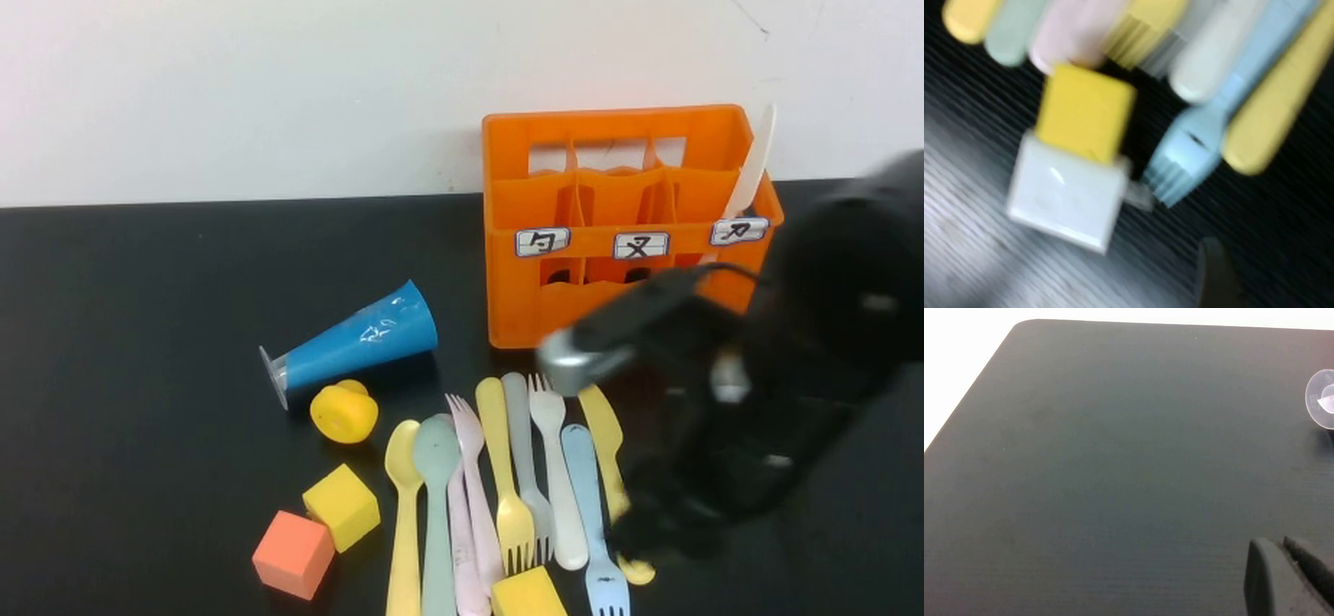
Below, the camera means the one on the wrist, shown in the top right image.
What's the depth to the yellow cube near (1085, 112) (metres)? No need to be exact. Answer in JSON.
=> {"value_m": 0.18}
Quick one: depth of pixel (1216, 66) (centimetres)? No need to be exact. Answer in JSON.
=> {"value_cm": 20}
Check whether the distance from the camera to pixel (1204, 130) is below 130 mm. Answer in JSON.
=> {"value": false}
